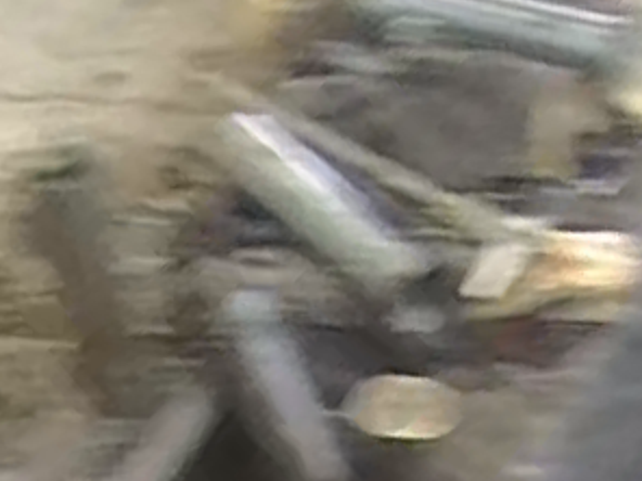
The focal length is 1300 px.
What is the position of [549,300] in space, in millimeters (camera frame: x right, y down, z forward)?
(141, 37, 790)

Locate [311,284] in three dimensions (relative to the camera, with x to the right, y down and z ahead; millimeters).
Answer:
(-5, 27, 798)

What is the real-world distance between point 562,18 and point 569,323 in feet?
0.788

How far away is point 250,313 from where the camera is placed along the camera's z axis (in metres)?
0.797

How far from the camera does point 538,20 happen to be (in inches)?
35.76

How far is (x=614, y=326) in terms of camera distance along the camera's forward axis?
804mm

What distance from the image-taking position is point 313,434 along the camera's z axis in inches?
31.71

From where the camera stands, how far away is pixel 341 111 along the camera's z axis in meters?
0.861

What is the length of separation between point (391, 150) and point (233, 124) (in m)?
0.118

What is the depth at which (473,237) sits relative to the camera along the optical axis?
80.4cm

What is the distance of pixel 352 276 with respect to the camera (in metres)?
0.792

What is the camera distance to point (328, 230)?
0.803m

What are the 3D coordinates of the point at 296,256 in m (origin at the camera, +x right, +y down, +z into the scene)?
(-0.015, 0.010, 0.810)

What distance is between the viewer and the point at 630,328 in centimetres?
81.0

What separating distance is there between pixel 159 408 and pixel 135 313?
6.0cm

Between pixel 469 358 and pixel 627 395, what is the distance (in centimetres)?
11.4

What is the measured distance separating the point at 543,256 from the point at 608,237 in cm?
4.6
